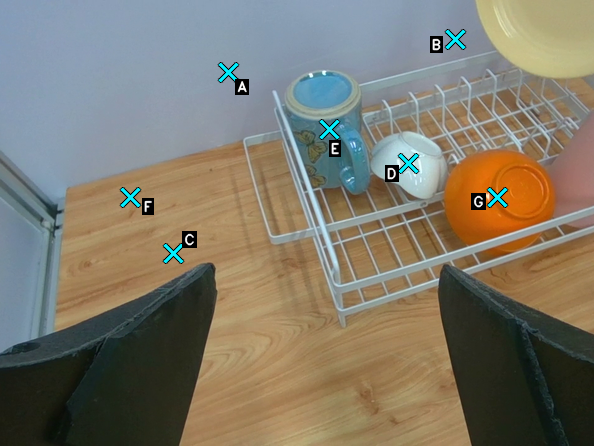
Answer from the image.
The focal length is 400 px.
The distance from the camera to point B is 591 millimetres.
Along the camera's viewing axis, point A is 551 millimetres out.
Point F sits 602 millimetres from the camera.
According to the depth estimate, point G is 375 millimetres from the camera.
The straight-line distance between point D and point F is 401 millimetres.
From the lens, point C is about 536 millimetres away.
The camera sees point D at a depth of 434 millimetres.
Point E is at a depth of 427 millimetres.
